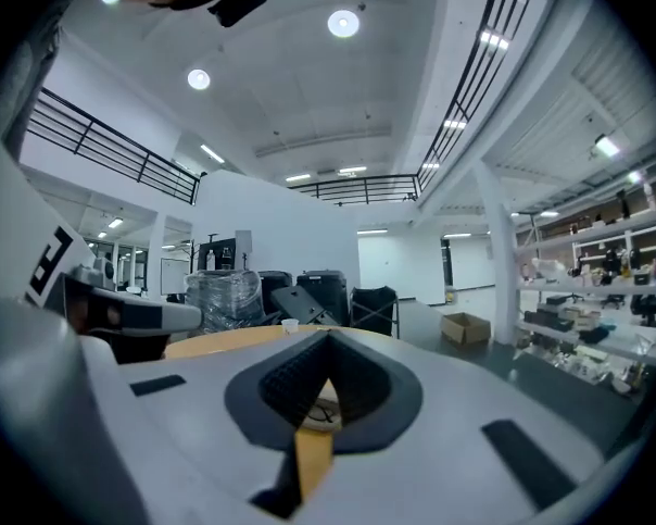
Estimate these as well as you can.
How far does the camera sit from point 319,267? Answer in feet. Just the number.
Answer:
8.5
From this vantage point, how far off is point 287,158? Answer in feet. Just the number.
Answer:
17.4
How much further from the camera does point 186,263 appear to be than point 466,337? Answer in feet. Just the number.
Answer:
6.2
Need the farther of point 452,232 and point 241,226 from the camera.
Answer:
point 452,232
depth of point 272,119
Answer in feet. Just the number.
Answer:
11.9
